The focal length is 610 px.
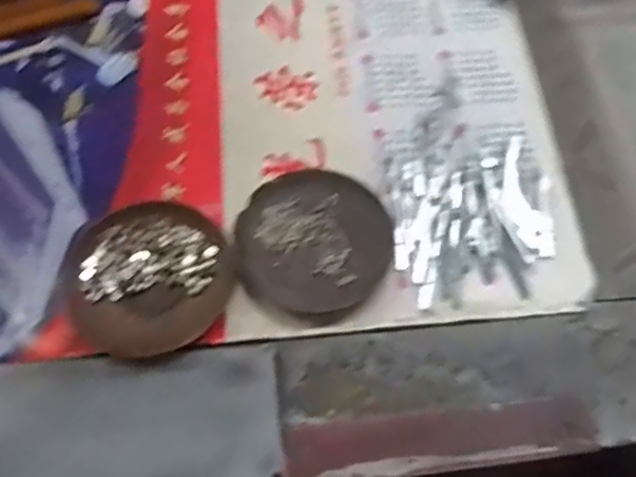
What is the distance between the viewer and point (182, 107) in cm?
52.6

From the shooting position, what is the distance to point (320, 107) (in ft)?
1.73

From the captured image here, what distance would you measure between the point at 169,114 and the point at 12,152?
12.5cm

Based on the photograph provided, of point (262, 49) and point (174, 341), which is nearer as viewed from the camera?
point (174, 341)

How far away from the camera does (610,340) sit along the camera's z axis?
43.4cm

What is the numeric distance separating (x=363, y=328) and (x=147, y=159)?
0.22 metres

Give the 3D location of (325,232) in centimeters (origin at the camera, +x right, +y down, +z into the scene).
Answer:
(0.6, -0.4, 46.6)

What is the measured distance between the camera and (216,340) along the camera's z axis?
427 mm

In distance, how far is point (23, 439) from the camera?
1.313ft

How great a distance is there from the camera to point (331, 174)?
1.589 feet

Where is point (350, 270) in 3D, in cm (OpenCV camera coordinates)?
(2.4, 2.4, 44.9)

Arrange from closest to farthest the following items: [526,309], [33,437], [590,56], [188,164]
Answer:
[33,437] → [526,309] → [188,164] → [590,56]

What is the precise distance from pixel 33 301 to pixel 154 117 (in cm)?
17.6

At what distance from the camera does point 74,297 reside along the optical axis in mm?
438

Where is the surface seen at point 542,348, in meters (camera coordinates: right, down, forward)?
(0.160, 0.079, 0.431)

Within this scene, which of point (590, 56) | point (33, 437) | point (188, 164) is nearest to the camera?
point (33, 437)

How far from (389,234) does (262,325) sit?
4.65 inches

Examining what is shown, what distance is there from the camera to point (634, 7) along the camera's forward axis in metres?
0.58

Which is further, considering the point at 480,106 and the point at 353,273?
the point at 480,106

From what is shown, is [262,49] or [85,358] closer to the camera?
[85,358]

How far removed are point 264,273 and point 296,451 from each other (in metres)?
0.12

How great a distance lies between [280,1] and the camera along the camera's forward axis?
22.63 inches

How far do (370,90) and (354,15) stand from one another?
0.09 meters
